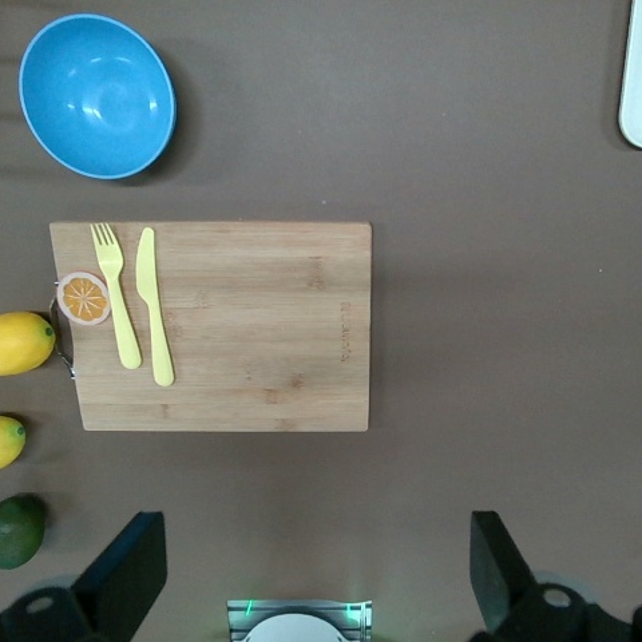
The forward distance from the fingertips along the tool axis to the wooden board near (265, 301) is 39.5 centimetres.
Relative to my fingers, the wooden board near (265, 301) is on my left.
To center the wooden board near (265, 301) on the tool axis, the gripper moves 8.3 centimetres left and 5.5 centimetres up.
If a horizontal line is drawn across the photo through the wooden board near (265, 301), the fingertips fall below it.
